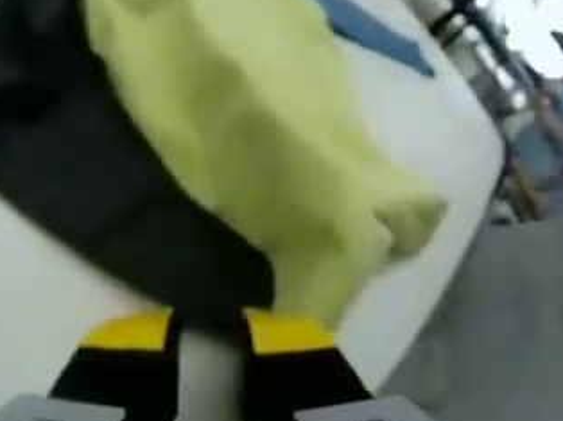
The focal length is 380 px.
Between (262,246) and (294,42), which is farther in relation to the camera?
(294,42)

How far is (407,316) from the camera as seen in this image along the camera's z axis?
22.6 cm

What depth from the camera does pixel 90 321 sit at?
109mm

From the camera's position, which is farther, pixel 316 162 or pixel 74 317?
pixel 316 162

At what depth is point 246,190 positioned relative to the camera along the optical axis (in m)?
0.147

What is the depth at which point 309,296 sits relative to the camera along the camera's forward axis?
5.00 inches

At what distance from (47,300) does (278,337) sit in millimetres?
72

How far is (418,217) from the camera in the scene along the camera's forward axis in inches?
8.43

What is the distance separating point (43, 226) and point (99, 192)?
0.025 metres

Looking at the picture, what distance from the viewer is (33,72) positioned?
115 millimetres

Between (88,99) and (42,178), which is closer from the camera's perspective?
(42,178)

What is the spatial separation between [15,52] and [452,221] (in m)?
0.357

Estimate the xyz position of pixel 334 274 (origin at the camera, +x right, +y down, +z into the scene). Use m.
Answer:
(0.018, 0.022, 0.129)

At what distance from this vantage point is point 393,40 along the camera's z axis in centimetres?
50.4

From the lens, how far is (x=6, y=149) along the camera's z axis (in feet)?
0.350

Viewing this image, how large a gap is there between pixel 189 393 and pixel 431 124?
1.328ft

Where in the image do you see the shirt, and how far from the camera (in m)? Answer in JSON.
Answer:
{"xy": [208, 90], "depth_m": 0.153}

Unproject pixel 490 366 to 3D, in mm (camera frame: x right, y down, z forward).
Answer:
(175, 131, 261)
